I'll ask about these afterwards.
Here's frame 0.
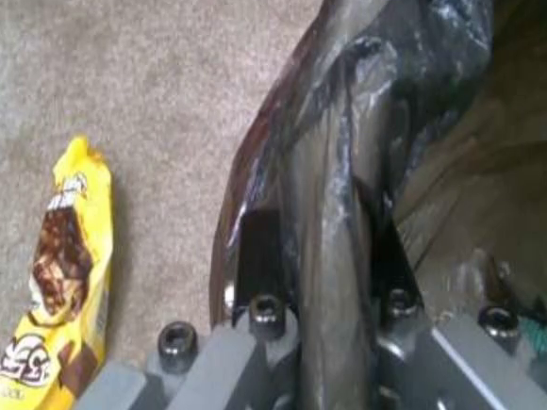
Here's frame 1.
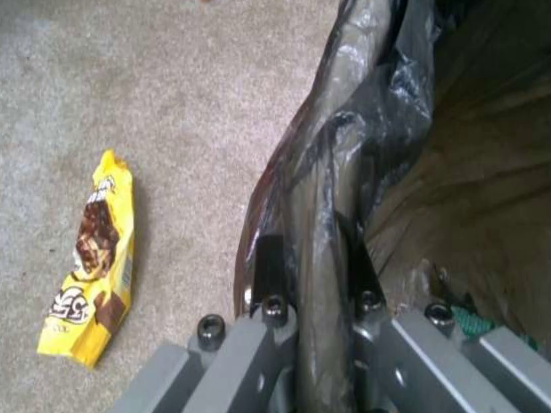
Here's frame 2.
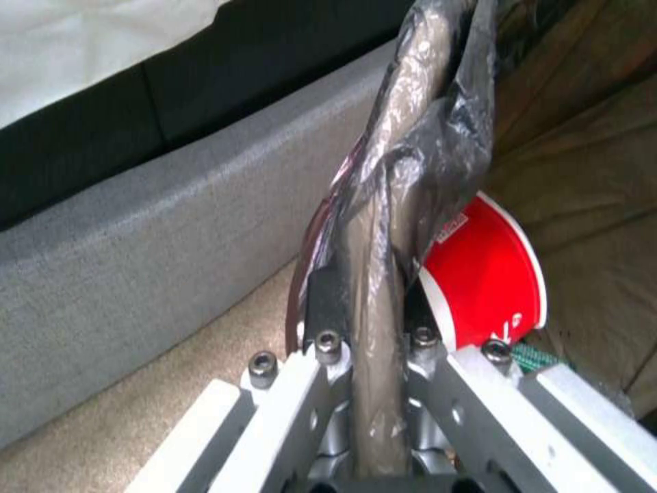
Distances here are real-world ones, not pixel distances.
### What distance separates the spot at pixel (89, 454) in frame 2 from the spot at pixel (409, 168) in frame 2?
38.5cm

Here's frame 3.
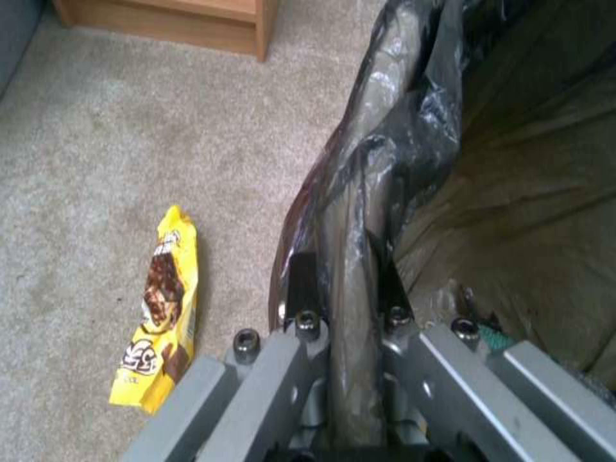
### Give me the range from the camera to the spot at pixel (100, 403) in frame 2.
35.6cm

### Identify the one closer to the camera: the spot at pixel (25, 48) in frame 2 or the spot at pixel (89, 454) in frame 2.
The spot at pixel (25, 48) in frame 2

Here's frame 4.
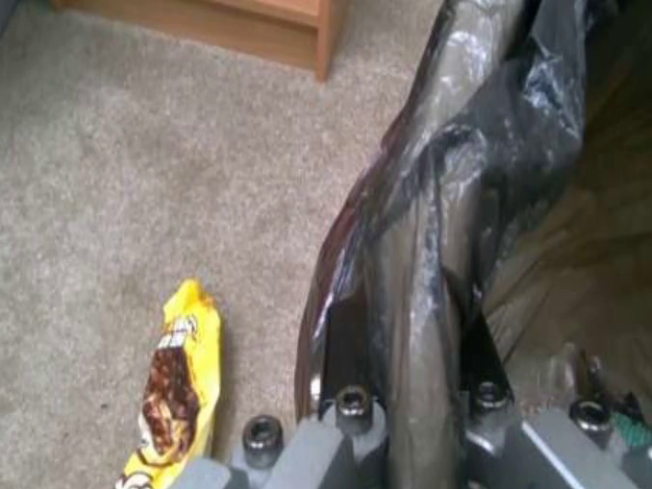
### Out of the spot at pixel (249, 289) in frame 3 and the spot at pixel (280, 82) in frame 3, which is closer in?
The spot at pixel (249, 289) in frame 3

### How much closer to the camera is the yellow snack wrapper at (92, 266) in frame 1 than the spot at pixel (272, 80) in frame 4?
32.9cm

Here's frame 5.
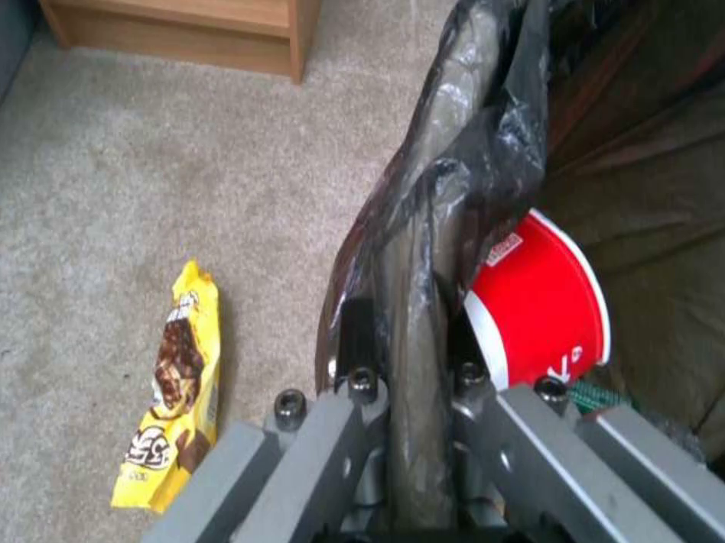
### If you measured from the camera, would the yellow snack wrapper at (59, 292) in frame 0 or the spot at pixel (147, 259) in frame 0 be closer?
The yellow snack wrapper at (59, 292) in frame 0

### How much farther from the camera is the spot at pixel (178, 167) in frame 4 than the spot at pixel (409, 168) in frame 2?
44.9cm

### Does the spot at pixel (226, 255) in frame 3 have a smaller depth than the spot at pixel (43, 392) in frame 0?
No

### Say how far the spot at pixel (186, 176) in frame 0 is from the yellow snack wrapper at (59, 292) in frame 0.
14.5cm

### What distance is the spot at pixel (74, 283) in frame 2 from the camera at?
29.5cm

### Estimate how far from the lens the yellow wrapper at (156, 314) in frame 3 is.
32.6cm

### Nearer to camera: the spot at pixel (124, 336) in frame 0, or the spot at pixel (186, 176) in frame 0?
The spot at pixel (124, 336) in frame 0

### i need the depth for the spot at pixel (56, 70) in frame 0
47.1cm

